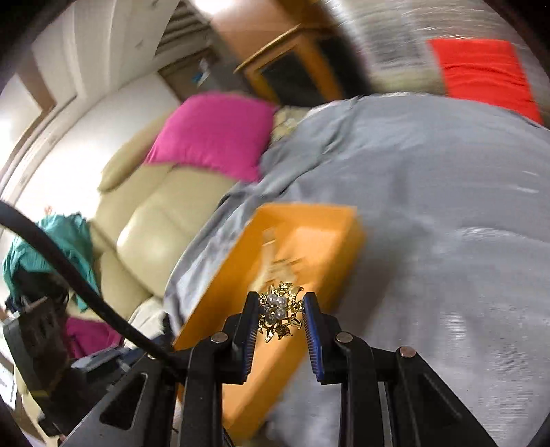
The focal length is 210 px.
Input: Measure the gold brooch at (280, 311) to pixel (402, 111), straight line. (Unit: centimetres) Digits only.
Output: 59.0
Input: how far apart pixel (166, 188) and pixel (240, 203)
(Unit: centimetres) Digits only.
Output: 25.7
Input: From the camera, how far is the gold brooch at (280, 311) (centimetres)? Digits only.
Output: 12.1
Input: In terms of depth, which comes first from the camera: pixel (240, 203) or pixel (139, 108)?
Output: pixel (240, 203)
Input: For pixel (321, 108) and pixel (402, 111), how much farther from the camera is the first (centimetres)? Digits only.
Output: 19.5
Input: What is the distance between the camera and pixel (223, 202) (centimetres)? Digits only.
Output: 61.7
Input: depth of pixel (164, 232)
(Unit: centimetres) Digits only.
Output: 57.3
